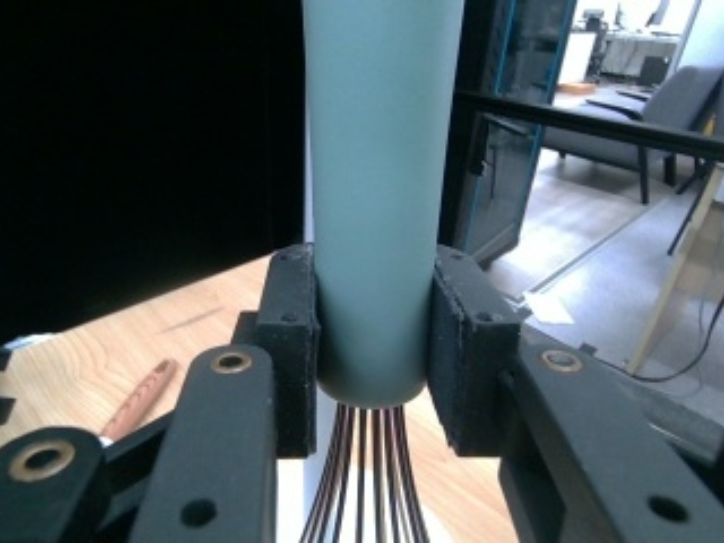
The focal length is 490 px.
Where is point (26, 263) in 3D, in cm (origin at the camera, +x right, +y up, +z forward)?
(-74.4, 1.8, 104.6)

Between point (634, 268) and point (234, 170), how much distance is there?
177.8 cm

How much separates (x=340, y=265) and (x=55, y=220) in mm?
1200

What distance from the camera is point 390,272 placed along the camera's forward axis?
7.8 centimetres

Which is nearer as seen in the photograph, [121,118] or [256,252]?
[121,118]

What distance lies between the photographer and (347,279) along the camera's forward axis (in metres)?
0.079

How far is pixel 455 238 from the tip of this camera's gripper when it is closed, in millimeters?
1623

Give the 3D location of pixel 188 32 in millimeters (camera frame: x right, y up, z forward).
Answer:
(-401, 553, 1112)

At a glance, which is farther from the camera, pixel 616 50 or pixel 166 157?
pixel 616 50

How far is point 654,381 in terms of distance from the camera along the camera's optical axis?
61.81 inches

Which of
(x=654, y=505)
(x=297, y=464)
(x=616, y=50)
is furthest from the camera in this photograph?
(x=616, y=50)

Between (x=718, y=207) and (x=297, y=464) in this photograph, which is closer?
(x=297, y=464)

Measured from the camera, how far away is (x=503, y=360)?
75 mm

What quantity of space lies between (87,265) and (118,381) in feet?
2.635

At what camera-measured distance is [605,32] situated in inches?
173.16

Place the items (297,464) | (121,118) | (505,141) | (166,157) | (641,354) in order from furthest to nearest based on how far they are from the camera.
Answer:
(505,141)
(641,354)
(166,157)
(121,118)
(297,464)

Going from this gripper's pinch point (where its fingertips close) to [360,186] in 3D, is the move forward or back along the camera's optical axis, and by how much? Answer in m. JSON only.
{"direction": "back", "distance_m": 0.041}

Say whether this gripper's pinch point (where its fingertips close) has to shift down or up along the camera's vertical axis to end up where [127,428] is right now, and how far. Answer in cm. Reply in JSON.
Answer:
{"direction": "down", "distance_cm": 13.0}

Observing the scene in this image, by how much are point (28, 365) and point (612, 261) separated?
228.4 centimetres

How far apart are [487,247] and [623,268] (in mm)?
631

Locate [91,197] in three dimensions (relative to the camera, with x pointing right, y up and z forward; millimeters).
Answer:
(-625, 171, 1102)

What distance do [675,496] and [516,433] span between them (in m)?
0.025

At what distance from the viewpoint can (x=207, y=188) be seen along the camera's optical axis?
131.8 cm

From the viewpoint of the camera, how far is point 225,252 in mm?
1450

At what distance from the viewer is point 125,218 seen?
1183mm

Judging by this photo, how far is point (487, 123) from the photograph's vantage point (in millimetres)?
1541

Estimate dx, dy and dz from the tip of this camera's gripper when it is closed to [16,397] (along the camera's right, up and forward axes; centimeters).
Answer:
(-33.5, -11.4, 34.1)
